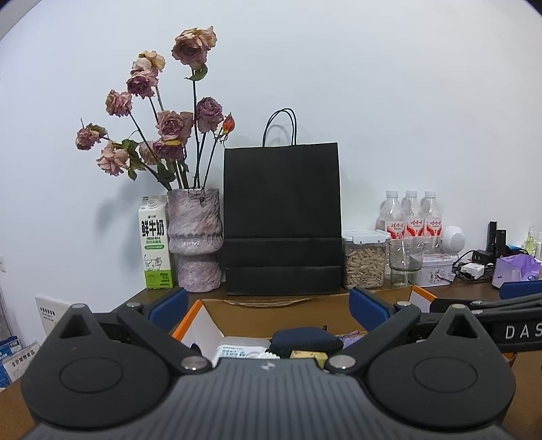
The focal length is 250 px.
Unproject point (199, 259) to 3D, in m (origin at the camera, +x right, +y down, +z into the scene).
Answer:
(-0.163, 0.077, 0.570)

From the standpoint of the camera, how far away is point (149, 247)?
1.920 feet

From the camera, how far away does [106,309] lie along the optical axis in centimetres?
73.9

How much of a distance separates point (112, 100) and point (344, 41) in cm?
65.9

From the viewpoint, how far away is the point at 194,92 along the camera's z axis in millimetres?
433

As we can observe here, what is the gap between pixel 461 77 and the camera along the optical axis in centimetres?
56.2

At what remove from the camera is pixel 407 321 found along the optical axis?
79 mm

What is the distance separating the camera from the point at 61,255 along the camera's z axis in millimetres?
735

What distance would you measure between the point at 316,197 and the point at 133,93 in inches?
17.44

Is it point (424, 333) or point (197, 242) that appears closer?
point (424, 333)

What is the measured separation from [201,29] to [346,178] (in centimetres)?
49.4

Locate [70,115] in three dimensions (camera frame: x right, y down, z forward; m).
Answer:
(-0.755, -0.424, 0.672)

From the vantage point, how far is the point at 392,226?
580 mm

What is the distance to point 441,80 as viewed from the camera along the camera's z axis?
22.60 inches

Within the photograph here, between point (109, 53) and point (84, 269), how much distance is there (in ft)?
2.65

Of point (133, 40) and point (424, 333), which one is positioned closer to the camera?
point (424, 333)

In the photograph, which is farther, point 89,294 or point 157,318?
point 89,294

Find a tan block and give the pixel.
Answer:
(306, 354)
